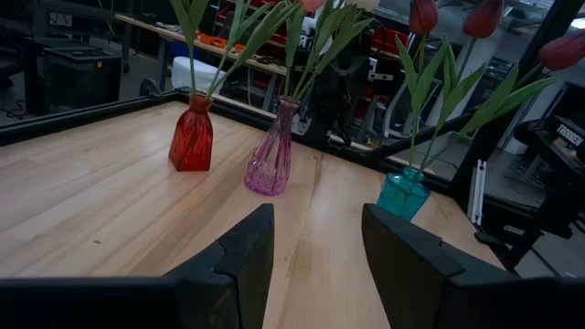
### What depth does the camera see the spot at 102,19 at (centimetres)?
321.1

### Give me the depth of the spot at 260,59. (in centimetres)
279.0

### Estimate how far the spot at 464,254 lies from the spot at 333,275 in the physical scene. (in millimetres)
284

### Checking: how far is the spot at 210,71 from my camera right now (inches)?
96.6

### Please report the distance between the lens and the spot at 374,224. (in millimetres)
92

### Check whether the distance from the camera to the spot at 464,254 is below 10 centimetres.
Yes

